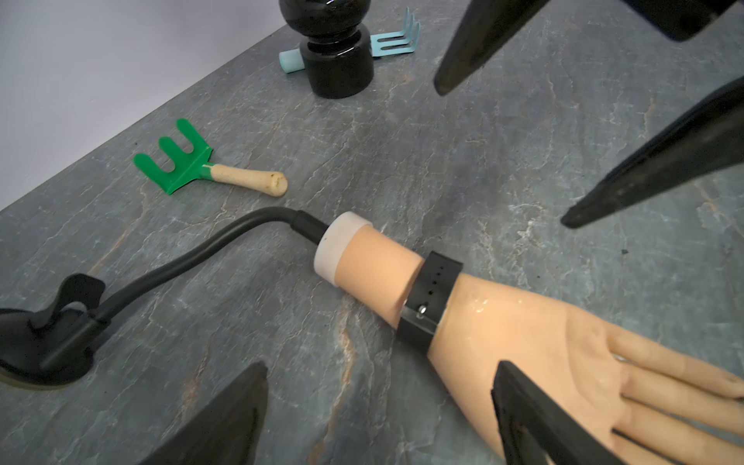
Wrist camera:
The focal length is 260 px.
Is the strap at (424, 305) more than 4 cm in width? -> no
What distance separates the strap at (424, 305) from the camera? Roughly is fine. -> About 14 cm.
